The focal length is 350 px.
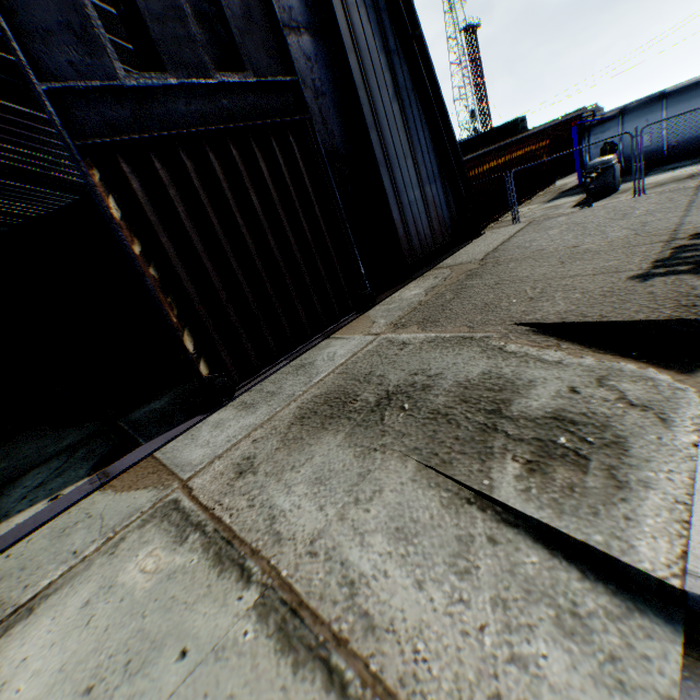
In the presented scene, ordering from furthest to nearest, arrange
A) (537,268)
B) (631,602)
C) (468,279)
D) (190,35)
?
(468,279) > (537,268) > (190,35) > (631,602)

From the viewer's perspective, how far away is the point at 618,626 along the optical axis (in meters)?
2.24

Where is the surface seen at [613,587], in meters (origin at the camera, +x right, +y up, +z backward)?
(1.82, -1.64, -2.42)

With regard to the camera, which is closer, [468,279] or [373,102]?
[468,279]

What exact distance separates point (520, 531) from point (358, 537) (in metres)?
1.30

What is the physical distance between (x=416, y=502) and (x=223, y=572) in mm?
1725

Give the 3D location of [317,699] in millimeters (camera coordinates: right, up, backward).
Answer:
(-194, -2104, -2107)

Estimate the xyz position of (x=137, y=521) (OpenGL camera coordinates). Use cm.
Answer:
(-243, -195, -399)

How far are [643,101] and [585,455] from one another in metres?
20.7

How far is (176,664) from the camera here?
236 cm

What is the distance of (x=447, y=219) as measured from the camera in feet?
38.3

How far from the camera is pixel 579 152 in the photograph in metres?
17.6

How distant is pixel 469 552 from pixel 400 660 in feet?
2.85

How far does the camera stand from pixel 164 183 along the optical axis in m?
5.62

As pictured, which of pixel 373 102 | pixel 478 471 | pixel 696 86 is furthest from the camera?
pixel 696 86

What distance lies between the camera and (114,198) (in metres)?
5.23

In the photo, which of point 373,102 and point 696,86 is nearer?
point 373,102

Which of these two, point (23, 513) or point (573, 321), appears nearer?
point (573, 321)

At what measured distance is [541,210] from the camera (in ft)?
52.0

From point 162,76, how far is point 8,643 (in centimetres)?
735

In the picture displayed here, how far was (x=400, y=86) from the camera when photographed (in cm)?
984

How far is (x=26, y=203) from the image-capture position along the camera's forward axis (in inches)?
1280

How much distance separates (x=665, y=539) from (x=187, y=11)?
30.0 feet
